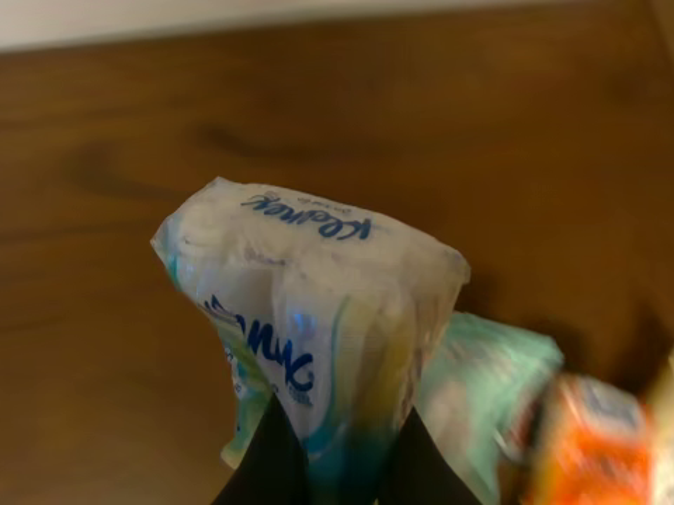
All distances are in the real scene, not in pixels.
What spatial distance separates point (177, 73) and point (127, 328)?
0.534 ft

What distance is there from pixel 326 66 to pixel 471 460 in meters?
0.263

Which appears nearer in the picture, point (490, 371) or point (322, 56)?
point (490, 371)

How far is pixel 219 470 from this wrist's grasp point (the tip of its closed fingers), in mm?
186

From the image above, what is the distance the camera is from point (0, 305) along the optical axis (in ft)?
0.783

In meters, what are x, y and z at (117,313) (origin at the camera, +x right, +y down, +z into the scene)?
(-0.123, 0.034, 0.252)

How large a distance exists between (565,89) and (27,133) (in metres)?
0.381

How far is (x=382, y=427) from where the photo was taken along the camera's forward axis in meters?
0.068

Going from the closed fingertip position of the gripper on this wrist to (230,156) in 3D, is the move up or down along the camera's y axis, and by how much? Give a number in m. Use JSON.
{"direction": "up", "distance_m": 0.095}

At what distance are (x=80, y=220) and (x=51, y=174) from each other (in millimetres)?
32

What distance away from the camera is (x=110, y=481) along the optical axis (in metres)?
0.234

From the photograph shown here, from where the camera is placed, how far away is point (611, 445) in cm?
24.0

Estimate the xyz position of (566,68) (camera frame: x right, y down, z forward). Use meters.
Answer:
(0.185, -0.149, 0.367)

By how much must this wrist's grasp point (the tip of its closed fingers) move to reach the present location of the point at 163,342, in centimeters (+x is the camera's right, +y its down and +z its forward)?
(-9.6, 1.7, 16.0)

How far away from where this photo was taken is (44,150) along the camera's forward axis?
0.851ft

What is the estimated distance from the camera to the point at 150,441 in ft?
0.797

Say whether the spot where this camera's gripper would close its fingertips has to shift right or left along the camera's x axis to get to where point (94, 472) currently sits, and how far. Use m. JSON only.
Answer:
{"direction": "left", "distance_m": 0.124}

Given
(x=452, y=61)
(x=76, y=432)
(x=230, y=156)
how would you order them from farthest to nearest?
(x=452, y=61) → (x=230, y=156) → (x=76, y=432)

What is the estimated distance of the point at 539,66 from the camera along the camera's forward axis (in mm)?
361

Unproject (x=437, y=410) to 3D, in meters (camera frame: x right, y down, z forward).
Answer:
(0.054, 0.085, 0.246)

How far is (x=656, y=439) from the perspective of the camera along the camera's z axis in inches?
10.50

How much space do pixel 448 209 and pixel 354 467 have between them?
27.0 cm

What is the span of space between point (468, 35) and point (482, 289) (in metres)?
0.197

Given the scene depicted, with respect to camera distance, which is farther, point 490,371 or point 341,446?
point 490,371

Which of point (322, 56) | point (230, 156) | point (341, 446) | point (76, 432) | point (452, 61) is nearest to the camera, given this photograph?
point (341, 446)

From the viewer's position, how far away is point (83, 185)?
10.28 inches

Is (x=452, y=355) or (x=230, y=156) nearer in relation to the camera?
(x=452, y=355)
